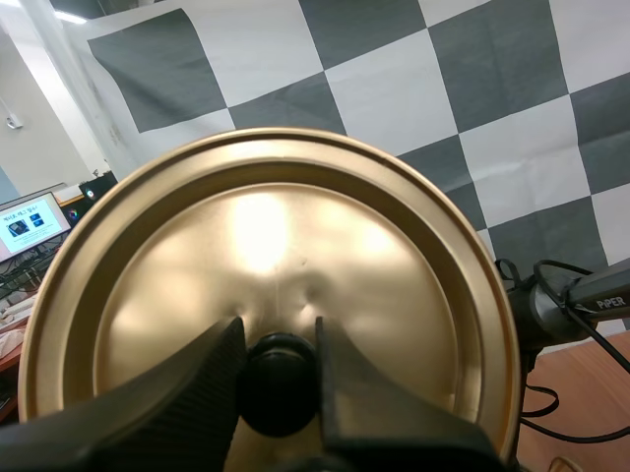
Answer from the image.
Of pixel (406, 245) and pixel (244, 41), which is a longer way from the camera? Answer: pixel (244, 41)
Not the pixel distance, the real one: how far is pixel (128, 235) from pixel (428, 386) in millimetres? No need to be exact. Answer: 126
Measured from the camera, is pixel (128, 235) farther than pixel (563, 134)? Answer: No.
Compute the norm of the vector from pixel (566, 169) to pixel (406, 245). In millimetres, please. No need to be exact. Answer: 536
